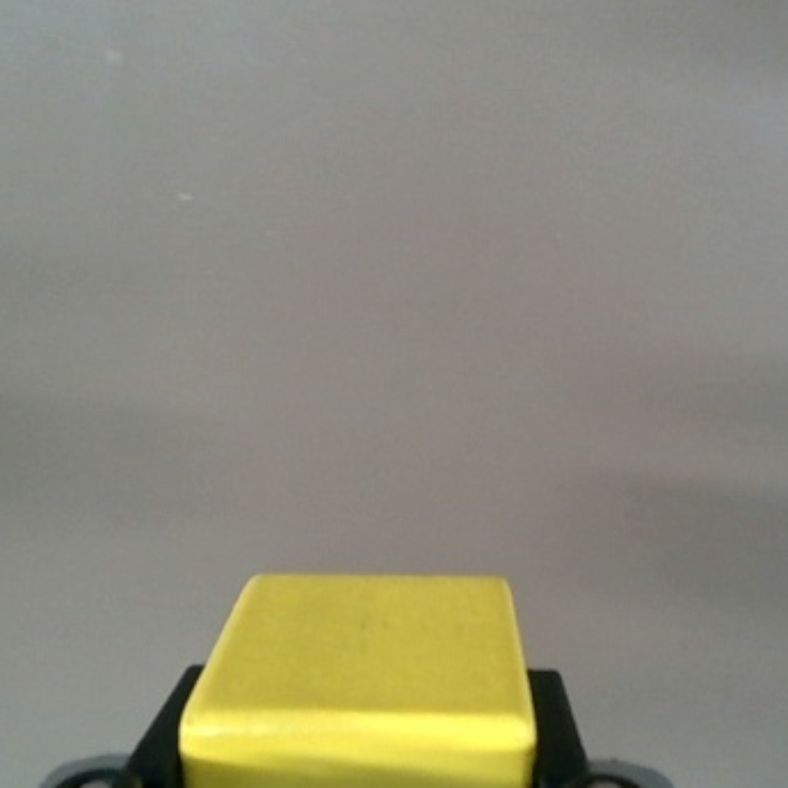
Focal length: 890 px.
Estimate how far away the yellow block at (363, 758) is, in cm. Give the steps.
Actual size ≈ 5.1 cm
Opposite edges: (183, 758), (531, 758)
Size in the image = 531 - 183 = 348 px
Depth = focal length × actual size / size in the image = 890 × 5.1 / 348 = 13.0 cm
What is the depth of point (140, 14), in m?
0.394
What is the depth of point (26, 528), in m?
0.470
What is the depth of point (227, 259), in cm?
42.4
